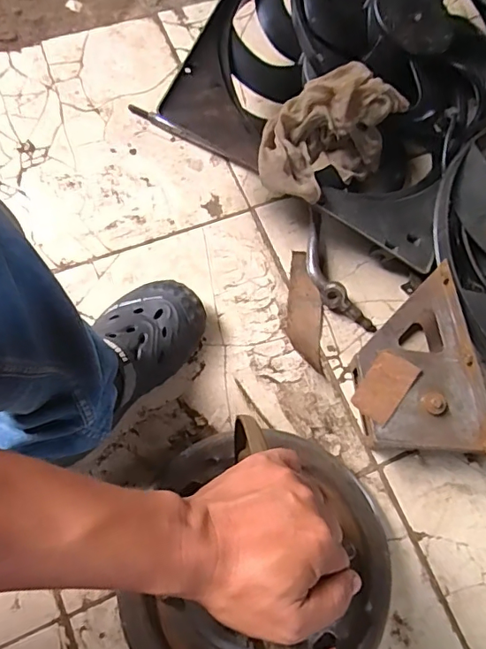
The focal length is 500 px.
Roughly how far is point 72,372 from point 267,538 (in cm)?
24.2

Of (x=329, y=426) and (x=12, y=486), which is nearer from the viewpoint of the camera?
(x=12, y=486)

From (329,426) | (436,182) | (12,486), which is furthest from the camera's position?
(436,182)

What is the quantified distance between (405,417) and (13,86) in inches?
28.52

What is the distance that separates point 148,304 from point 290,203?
265mm

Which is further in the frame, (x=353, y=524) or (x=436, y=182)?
(x=436, y=182)

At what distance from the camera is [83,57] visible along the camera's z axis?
2.517 feet

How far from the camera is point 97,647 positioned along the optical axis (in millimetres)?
544

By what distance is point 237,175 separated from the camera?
74.1 cm

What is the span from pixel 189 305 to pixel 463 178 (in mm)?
395

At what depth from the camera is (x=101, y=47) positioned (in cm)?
77.6

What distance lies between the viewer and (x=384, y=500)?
0.624 meters

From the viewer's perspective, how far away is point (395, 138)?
73.1cm

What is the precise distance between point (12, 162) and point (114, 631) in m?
0.622

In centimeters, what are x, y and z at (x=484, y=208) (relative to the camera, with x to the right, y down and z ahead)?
(31.7, -15.2, 65.6)

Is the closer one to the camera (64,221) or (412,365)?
(412,365)

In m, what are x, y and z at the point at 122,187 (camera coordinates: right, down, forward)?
(-0.174, -0.198, 0.722)

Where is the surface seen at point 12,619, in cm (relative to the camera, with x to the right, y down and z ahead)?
(-25.0, 32.0, 54.3)

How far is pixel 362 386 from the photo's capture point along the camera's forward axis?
2.000ft

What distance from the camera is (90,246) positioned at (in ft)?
2.271

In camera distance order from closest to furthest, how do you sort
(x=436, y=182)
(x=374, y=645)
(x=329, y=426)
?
(x=374, y=645)
(x=329, y=426)
(x=436, y=182)

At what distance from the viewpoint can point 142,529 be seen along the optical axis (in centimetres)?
25.7

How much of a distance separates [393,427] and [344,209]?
0.286 metres
